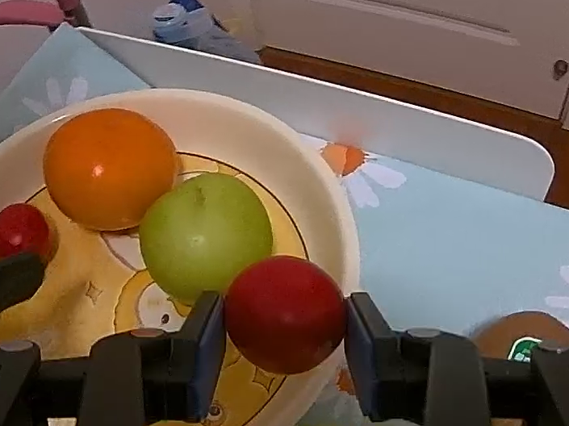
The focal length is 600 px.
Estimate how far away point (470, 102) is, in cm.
136.1
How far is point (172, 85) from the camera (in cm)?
32.4
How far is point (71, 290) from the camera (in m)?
0.258
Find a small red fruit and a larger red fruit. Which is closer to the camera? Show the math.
Small red fruit: at (20, 231), depth ≈ 25.3 cm
Larger red fruit: at (285, 314), depth ≈ 13.0 cm
Depths: 13.0 < 25.3
Closer to the camera: larger red fruit
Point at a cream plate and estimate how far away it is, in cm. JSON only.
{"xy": [269, 126], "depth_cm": 27.2}
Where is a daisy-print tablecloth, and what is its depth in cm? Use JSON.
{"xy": [474, 249], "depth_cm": 25.8}
